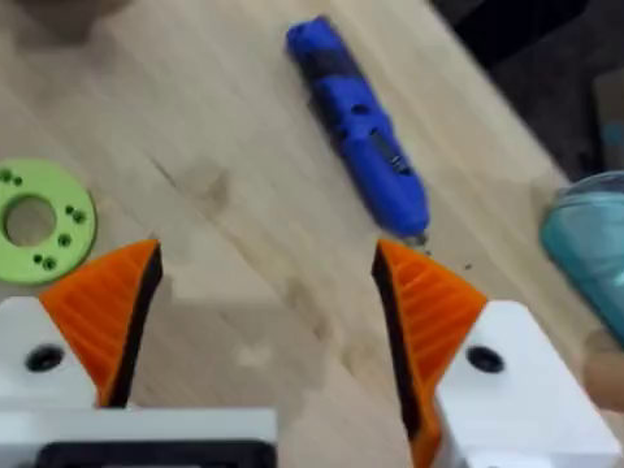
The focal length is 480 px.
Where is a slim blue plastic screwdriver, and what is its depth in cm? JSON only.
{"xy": [359, 126], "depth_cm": 37.8}
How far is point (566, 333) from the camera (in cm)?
46.5
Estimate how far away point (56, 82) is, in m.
0.358
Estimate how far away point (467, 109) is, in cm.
45.9
